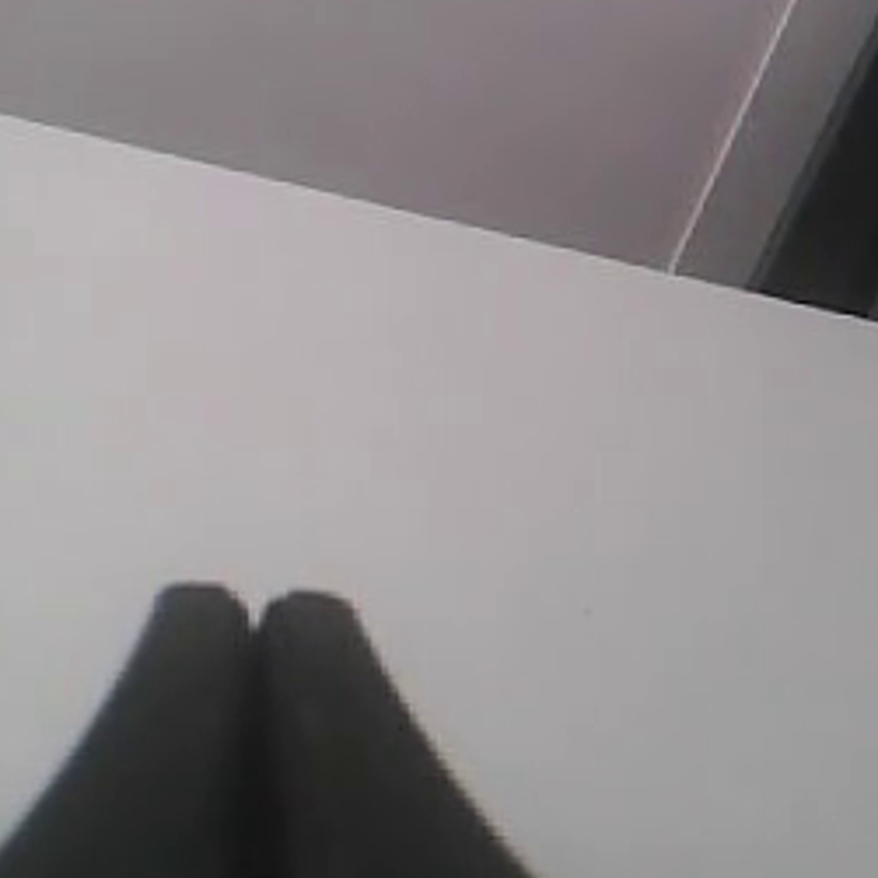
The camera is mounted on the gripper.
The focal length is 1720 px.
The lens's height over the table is 38.7 cm.
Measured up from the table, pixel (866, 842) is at 0.0 cm.
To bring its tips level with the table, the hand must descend 29.2 cm.
